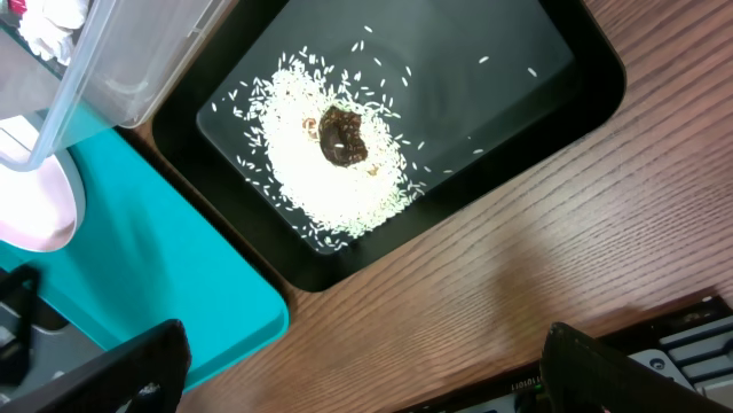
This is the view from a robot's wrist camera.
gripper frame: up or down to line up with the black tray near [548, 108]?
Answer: up
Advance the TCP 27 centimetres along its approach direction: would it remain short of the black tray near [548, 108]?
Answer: no
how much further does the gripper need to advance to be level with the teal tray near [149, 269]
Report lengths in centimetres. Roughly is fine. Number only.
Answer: 27
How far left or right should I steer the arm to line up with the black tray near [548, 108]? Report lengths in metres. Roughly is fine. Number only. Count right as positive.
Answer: +0.12
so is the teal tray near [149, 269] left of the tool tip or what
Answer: yes
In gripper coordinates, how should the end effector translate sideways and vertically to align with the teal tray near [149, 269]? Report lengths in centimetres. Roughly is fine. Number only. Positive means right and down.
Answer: [-24, +16]
